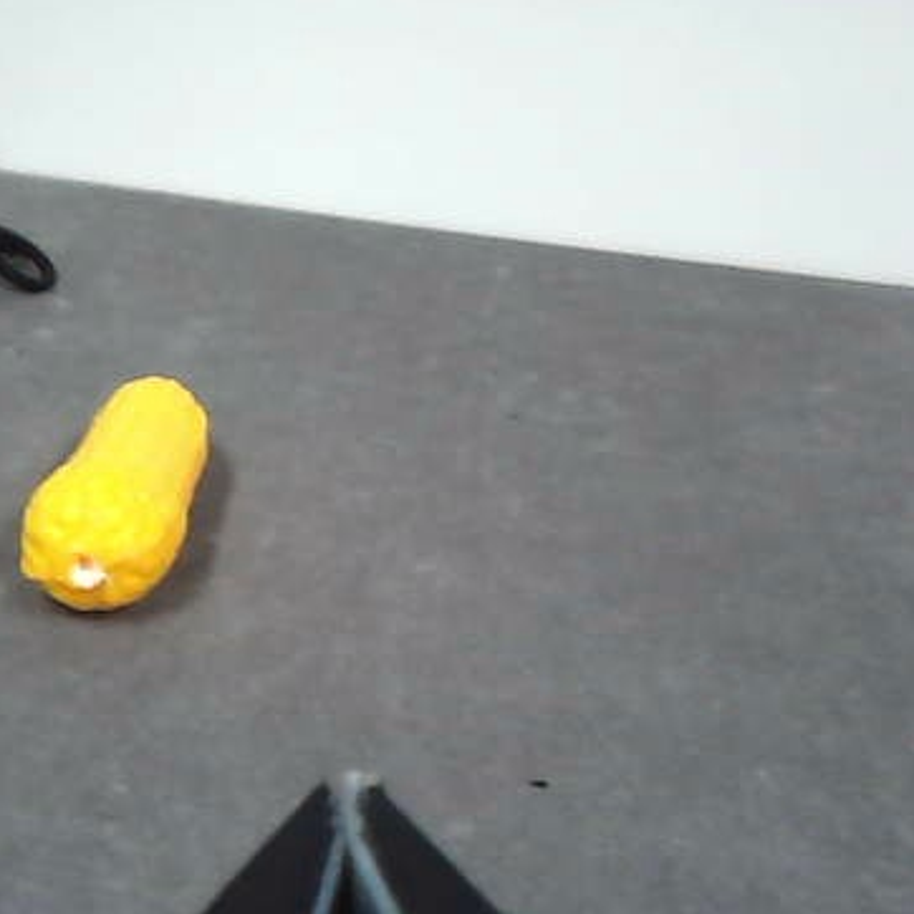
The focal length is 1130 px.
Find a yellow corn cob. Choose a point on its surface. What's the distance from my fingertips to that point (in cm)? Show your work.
Where the fingertips would meet: pixel (354, 808), depth ≈ 13.4 cm
Yellow corn cob: pixel (109, 516), depth ≈ 33.1 cm
Ahead = object depth - fingertip depth = 33.1 - 13.4 = 19.7 cm
Right of the fingertips ≈ -7.1 cm
Down from the fingertips ≈ -4.7 cm
Straight-line distance = sqrt(ahead^2 + right^2 + down^2) = sqrt(19.7^2 + (-7.1)^2 + (-4.7)^2) = 21.5 cm
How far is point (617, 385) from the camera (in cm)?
55.3
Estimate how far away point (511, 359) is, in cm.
56.6
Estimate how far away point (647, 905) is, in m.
0.277
